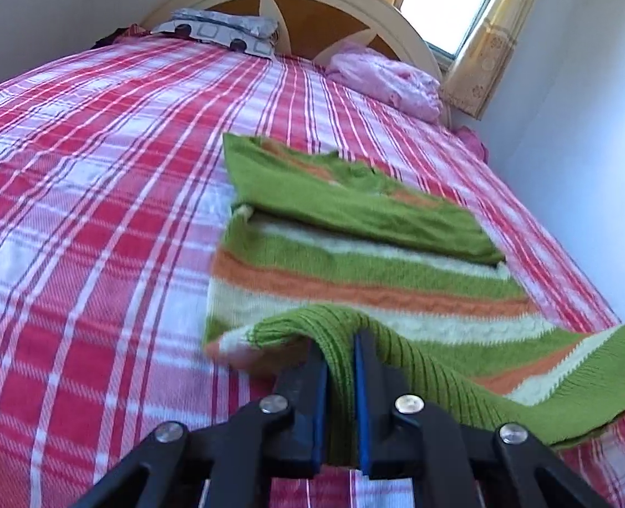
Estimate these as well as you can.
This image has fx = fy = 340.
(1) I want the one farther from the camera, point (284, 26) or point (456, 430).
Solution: Point (284, 26).
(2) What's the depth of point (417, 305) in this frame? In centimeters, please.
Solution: 31.3 cm.
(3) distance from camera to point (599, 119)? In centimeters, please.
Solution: 128.4 cm.
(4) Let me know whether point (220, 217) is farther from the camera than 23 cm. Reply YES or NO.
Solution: YES.
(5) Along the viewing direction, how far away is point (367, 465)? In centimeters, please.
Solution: 6.3 cm.
